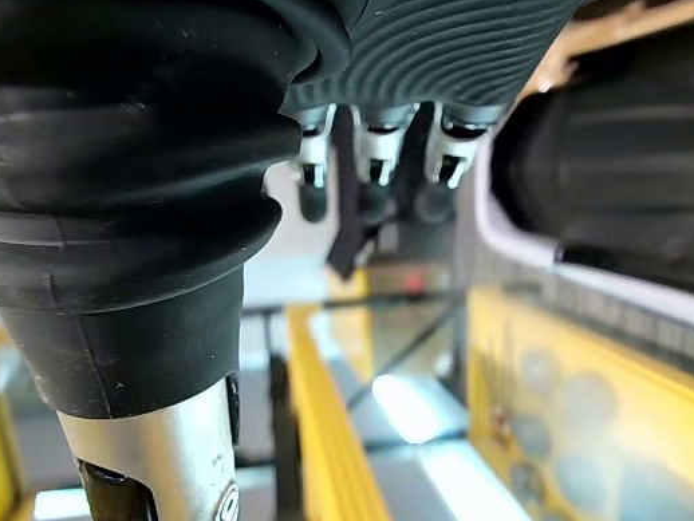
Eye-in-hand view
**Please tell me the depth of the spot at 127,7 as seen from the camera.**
It's 4 centimeters away.

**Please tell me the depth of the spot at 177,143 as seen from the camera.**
It's 5 centimeters away.

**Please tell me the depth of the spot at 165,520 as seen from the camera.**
It's 8 centimeters away.

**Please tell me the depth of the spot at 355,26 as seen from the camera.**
It's 7 centimeters away.

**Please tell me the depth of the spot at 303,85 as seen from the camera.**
It's 8 centimeters away.

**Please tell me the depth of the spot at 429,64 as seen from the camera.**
It's 8 centimeters away.

